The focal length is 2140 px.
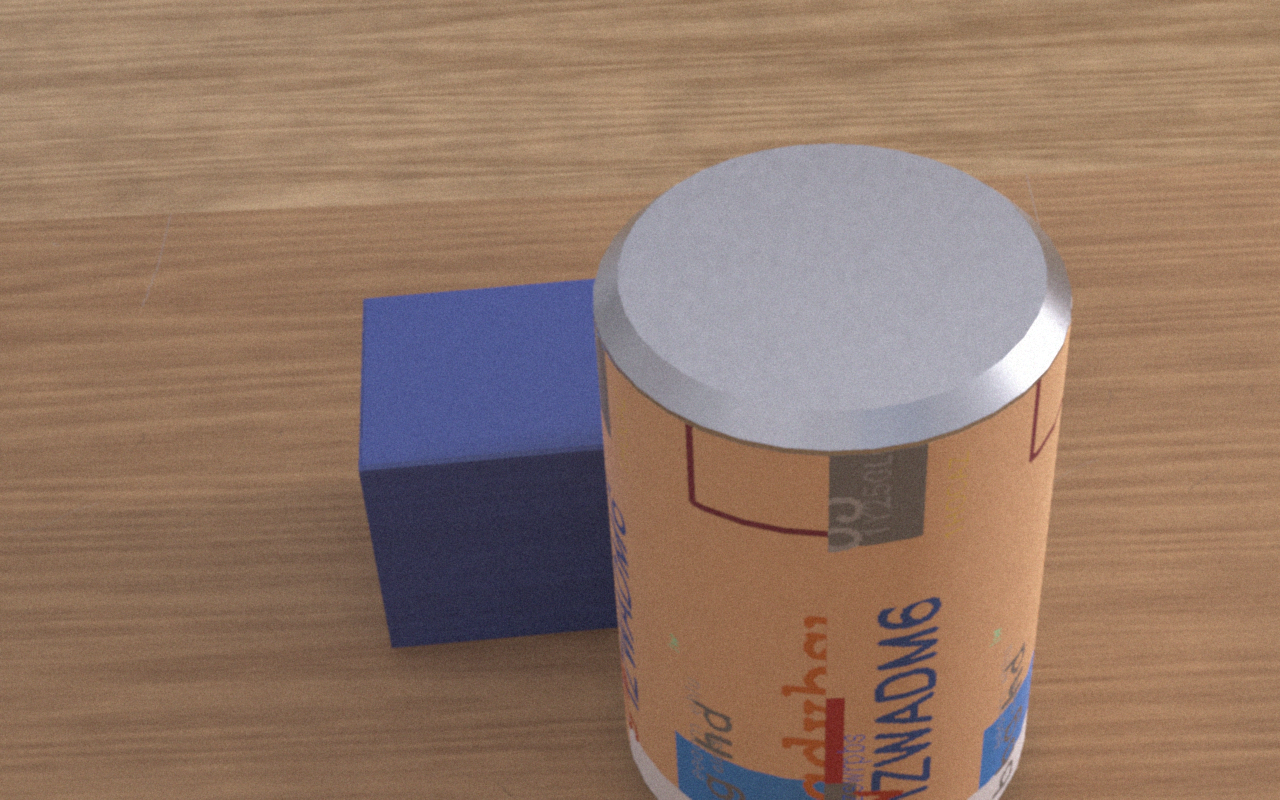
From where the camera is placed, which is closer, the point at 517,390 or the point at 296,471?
the point at 517,390

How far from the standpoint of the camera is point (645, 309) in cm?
32.5

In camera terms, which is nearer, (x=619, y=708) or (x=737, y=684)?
(x=737, y=684)

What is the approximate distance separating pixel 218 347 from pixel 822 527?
220mm

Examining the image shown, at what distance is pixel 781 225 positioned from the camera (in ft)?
1.114

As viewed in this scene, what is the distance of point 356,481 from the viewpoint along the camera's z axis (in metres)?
0.460

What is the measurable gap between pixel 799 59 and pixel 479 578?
4.728 ft

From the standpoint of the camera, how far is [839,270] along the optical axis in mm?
330

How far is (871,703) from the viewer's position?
343mm

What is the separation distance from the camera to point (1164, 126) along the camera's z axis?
1710 millimetres

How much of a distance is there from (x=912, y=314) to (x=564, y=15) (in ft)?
5.223

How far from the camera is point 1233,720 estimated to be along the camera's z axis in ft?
1.314

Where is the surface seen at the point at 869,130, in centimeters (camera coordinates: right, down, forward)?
(18.5, -21.7, 172.5)

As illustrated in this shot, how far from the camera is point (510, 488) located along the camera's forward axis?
397 mm

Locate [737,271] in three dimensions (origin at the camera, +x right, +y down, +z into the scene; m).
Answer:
(0.015, -0.020, 0.331)

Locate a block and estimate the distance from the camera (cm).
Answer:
(486, 463), 39.2 cm

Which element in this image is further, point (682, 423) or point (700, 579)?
point (700, 579)

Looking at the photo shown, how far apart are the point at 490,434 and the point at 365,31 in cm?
152.8
